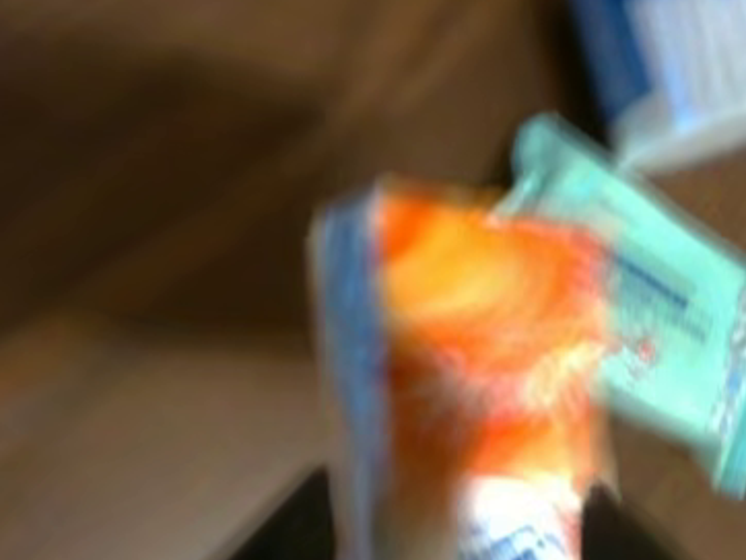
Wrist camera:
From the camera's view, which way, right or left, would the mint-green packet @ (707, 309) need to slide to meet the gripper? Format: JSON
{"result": "left"}
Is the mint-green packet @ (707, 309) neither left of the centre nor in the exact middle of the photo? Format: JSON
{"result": "yes"}
